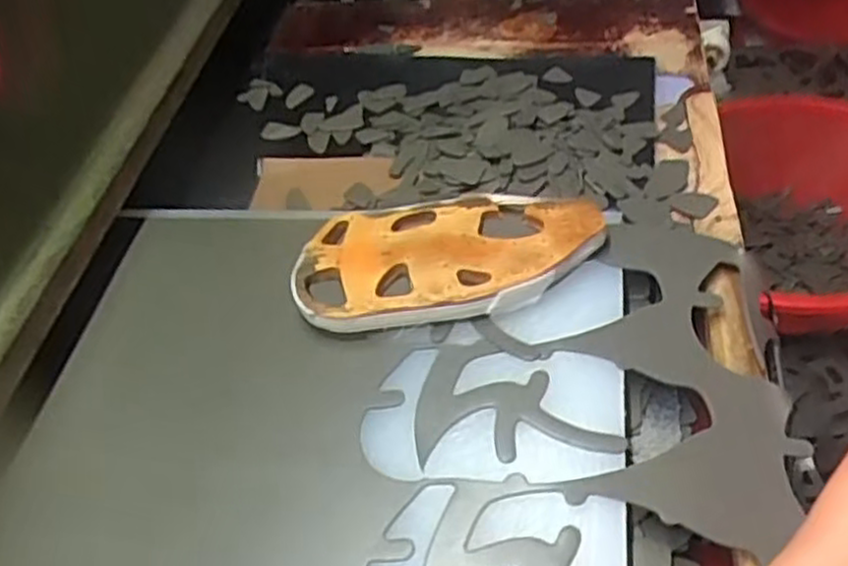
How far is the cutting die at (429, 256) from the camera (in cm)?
53.9
